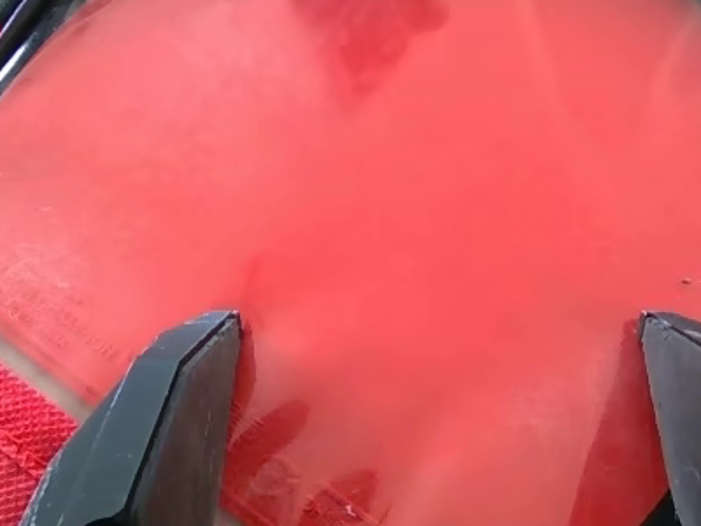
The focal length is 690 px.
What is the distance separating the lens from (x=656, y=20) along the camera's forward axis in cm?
15.4

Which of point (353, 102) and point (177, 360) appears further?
point (353, 102)

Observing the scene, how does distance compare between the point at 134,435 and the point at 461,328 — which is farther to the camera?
the point at 461,328

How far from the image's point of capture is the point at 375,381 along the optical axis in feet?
0.414

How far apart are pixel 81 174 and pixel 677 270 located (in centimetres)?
12.0

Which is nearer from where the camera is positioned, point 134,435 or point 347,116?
point 134,435

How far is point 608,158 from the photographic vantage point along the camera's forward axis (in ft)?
0.463

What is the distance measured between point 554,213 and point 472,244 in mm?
18

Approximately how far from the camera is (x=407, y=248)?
135 mm

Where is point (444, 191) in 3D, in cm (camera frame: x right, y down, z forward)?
(1.9, -1.4, 14.0)

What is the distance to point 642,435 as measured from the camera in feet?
0.399

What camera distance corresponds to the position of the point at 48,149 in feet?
0.472

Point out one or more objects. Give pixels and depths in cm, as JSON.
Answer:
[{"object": "ping-pong paddle", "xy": [414, 213], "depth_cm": 13.8}]

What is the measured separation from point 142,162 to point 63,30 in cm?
3.7

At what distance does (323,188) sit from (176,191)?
29 millimetres

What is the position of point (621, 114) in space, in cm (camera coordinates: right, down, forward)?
(5.7, -3.1, 14.5)

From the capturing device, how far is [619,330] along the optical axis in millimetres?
129

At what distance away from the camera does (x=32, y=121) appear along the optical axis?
5.74 inches
